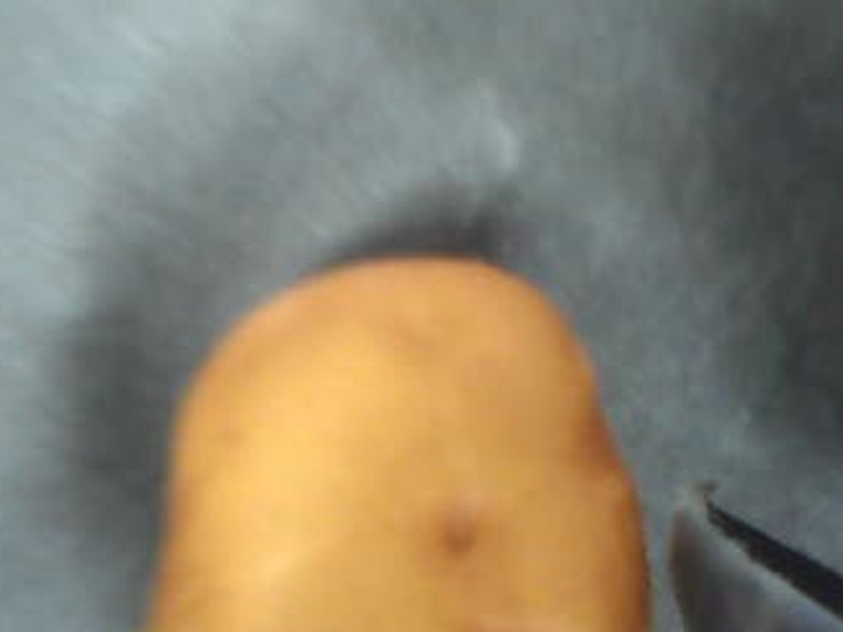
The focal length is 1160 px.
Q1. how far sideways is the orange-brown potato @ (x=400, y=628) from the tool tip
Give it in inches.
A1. right: 0.4

